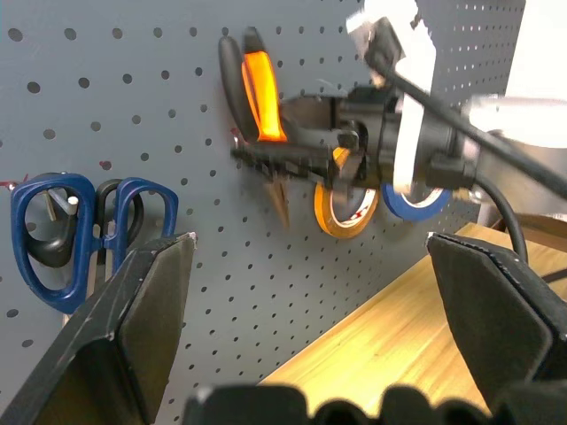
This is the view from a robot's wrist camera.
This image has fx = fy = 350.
What is the depth value of the point at (235, 374) in centimetres? Leave out the unit.

35.7

The point at (198, 161) vs the point at (423, 102): how much deeper into the scene is the first in centimetres? Leave out the unit.

8.9

Please determine how far apart the point at (24, 87) and the point at (468, 217) are. (Unit: centimetres) Leave out the unit.

66.4

Please tell me whether the point at (144, 131) or the point at (34, 112) is farther from the camera.

point at (144, 131)

Can you tell how far the point at (468, 217) is from the camera in centimetres? Leave out the unit.

63.9

camera to the point at (24, 87) distance pls
(Unit: centimetres) Leave out the unit.

17.9

Report the point-to-point distance between the point at (34, 112) and the point at (198, 161). (Unit: centimetres) Leave out the unit.

10.2

